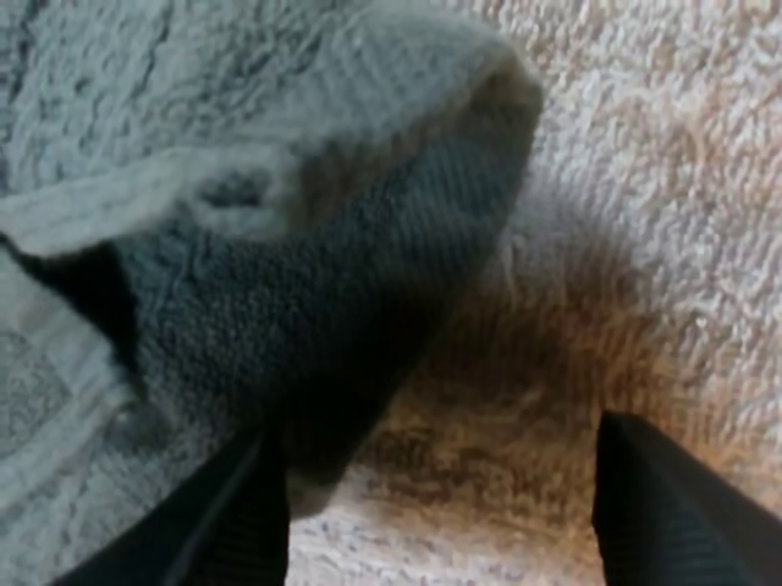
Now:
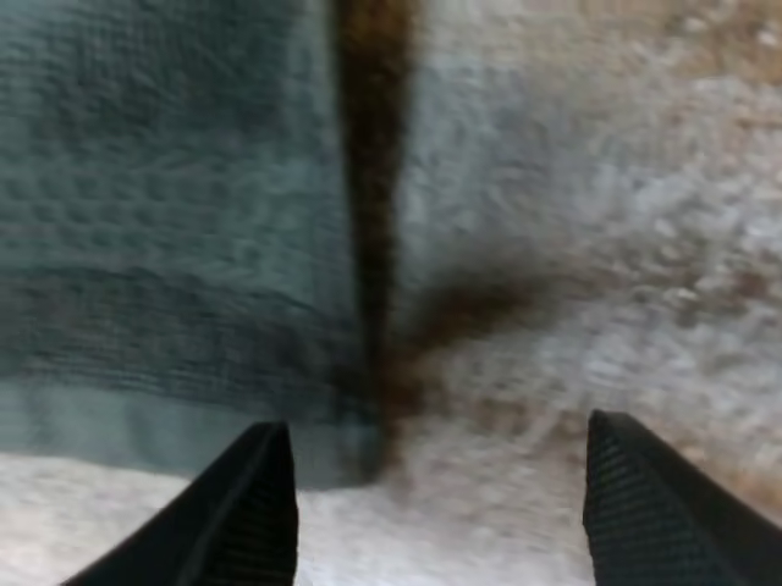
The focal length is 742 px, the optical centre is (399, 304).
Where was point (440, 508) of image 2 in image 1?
out of view
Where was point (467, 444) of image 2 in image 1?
out of view
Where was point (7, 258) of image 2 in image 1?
out of view
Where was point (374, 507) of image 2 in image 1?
out of view
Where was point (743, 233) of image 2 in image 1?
out of view
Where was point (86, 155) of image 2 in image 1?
out of view
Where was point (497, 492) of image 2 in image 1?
out of view
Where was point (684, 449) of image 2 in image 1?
out of view
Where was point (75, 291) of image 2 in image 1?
out of view
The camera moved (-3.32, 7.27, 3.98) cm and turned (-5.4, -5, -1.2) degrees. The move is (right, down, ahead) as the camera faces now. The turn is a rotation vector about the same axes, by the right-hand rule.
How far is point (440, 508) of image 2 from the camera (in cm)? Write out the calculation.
Match in image 1: out of view, so can't triangulate
Depth ≈ 15.1 cm
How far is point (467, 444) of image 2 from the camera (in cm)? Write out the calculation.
Match in image 1: out of view, so can't triangulate
Depth ≈ 14.5 cm
